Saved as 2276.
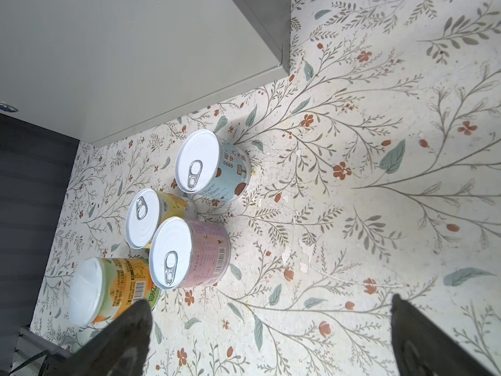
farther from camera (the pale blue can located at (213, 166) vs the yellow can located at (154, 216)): the yellow can
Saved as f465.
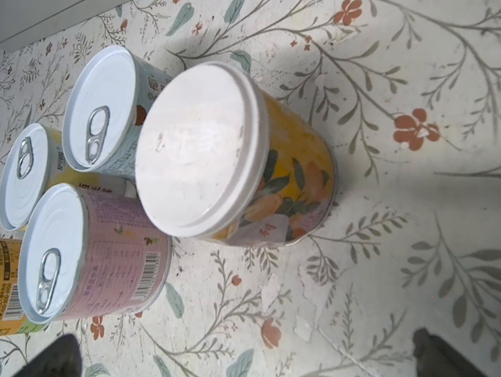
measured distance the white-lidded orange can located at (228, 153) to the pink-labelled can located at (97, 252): 11.6 centimetres
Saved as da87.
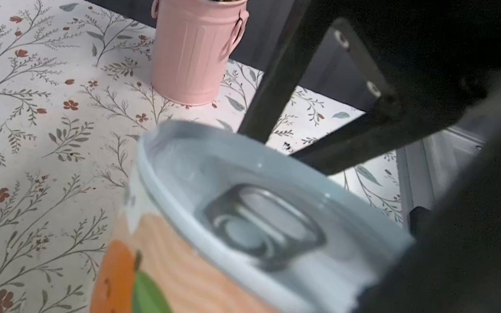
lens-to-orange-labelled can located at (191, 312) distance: 4.6 centimetres
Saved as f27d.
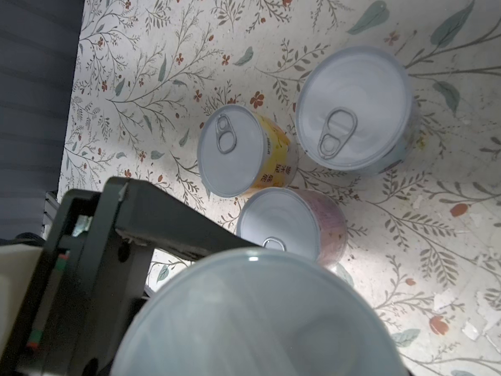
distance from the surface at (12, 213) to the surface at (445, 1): 78.5 centimetres
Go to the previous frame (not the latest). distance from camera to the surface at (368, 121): 12.6 centimetres
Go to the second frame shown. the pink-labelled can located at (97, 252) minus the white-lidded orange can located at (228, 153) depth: 7.5 centimetres
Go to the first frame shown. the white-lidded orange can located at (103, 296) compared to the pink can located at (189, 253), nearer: the pink can
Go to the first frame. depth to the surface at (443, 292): 17.7 centimetres
